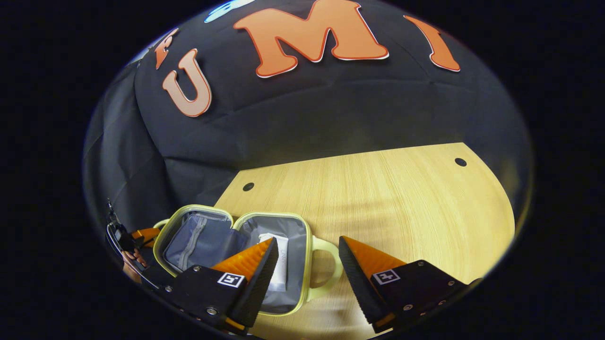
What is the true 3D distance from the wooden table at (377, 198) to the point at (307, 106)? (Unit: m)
0.355 m

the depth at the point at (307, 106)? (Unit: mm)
405 mm

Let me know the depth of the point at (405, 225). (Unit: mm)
282 mm

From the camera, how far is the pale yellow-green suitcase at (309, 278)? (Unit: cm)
20.9 cm

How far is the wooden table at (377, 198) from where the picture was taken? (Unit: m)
0.372 m

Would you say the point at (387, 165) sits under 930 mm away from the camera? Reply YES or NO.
YES

